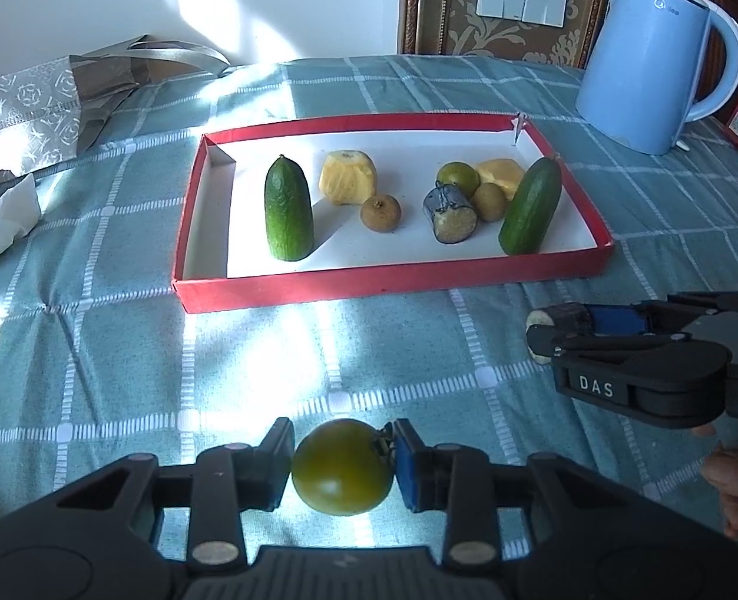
| viewer distance to the blue kettle @ (654,59) (centimeters) | 38.3 |
| camera-to-surface at (148,62) distance (centimeters) | 58.2 |
| camera-to-red-walled tray @ (389,289) distance (centimeters) | 28.5 |
| the silver bag @ (23,106) depth estimate (centimeters) | 33.8 |
| the green tomato @ (343,467) z-depth (centimeters) | 12.8 |
| the surface at (674,478) z distance from camera (centimeters) | 21.9 |
| the surface at (430,102) distance to camera (centimeters) | 46.8 |
| which nearer the surface at (523,477) or the surface at (106,367) | surface at (523,477) |
